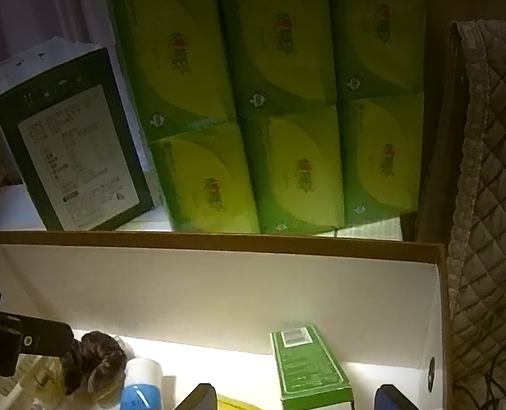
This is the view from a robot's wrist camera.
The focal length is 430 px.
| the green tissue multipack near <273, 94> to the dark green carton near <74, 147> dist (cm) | 22 |
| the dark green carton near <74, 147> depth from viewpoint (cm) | 43 |
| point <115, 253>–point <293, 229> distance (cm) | 19 |
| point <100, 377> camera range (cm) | 30 |
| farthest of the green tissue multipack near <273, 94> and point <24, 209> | point <24, 209> |
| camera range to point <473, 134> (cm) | 41 |
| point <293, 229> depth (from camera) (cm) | 43 |
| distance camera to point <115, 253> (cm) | 29 |
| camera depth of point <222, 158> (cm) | 38 |
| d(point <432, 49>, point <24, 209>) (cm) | 57 |
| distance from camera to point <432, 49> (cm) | 41 |
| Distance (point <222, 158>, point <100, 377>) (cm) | 21 |
